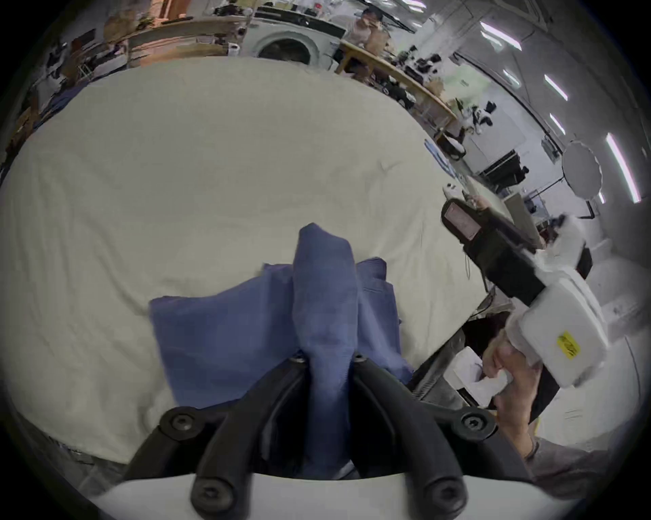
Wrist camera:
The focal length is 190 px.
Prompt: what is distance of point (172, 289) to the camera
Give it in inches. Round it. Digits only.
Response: 6

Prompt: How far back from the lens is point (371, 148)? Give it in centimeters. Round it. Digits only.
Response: 40

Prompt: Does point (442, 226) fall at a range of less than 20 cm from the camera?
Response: No.

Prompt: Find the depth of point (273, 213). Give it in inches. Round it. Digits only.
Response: 9

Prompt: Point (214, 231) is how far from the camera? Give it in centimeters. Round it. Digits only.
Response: 19

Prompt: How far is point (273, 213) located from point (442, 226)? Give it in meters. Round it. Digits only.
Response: 0.41

